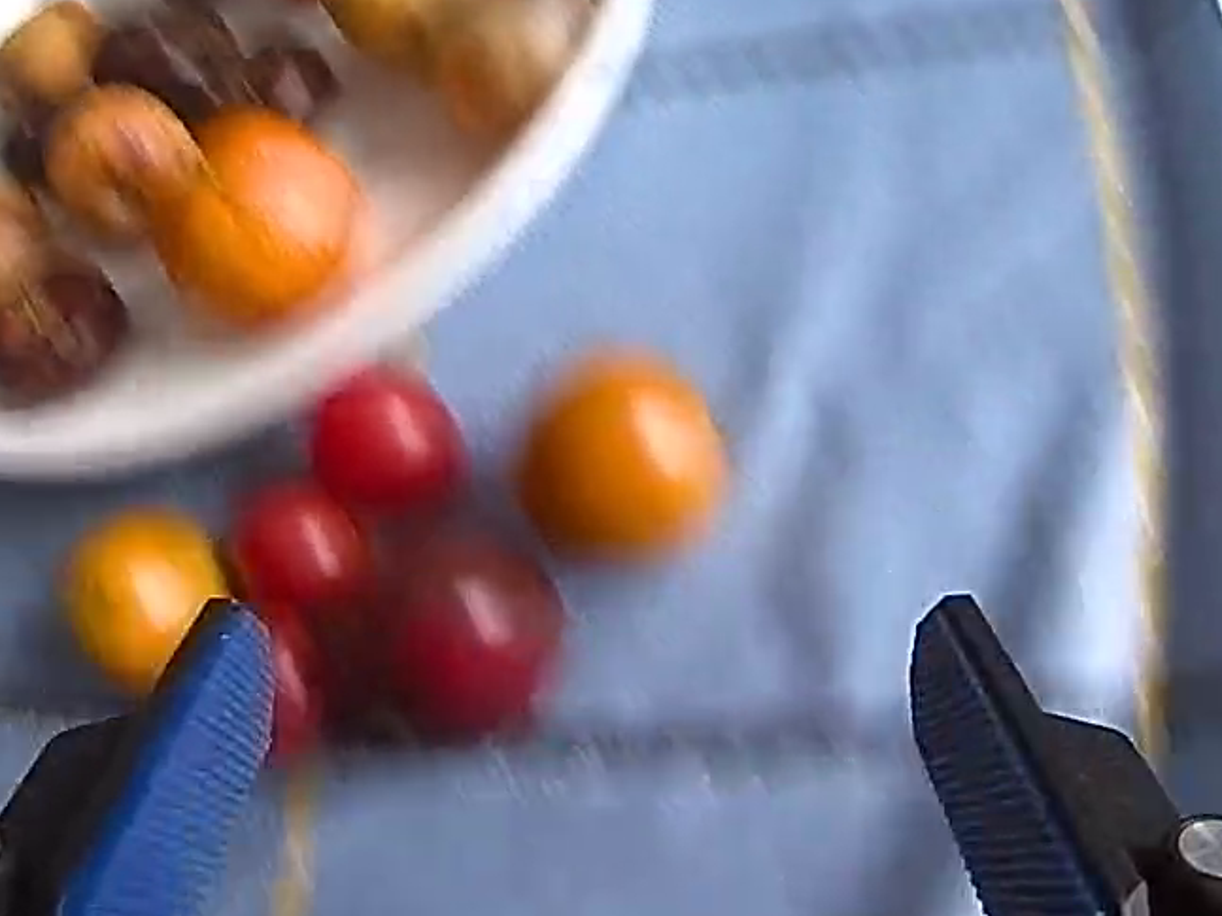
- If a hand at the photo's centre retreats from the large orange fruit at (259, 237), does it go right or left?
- right
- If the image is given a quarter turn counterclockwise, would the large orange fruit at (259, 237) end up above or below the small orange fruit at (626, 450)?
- below
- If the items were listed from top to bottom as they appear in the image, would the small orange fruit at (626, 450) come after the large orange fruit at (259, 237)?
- yes
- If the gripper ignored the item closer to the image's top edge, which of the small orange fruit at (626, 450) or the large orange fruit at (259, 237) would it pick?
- the small orange fruit
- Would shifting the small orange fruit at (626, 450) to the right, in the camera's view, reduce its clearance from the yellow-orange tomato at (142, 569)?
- no
